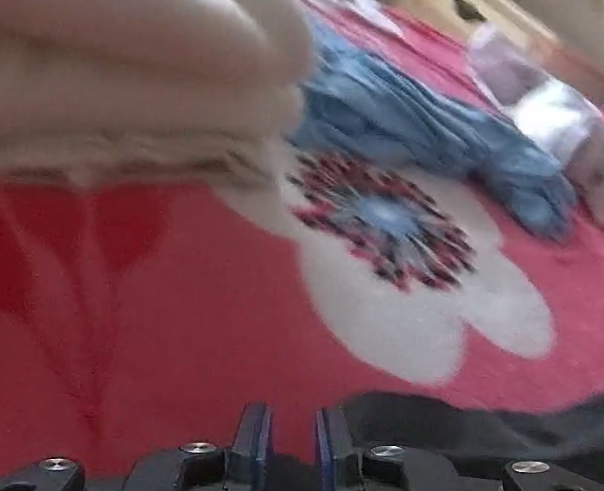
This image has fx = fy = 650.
nearest pick (point <592, 261>, point <256, 20>): point <256, 20>
viewer distance to point <289, 118> (mm): 316
Euclidean distance point <289, 118> to point <123, 400> (mm): 175
point <88, 173> z distance from camera (mm): 255
